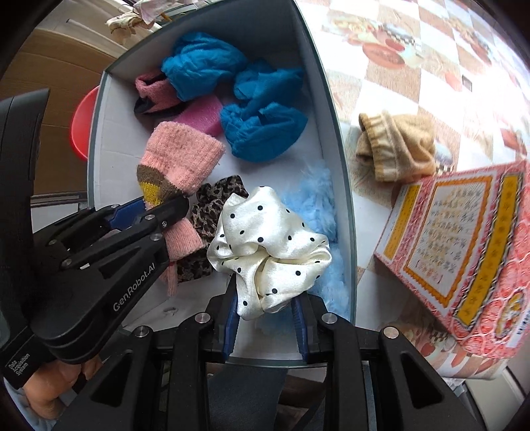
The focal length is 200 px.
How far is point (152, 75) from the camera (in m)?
0.152
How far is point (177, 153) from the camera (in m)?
0.143
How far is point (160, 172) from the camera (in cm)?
14.2
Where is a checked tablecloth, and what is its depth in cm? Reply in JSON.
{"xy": [381, 76], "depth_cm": 15.0}
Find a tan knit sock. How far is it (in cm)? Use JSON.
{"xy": [397, 146], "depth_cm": 12.5}
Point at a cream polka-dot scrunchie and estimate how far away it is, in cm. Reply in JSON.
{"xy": [268, 239], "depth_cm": 9.2}
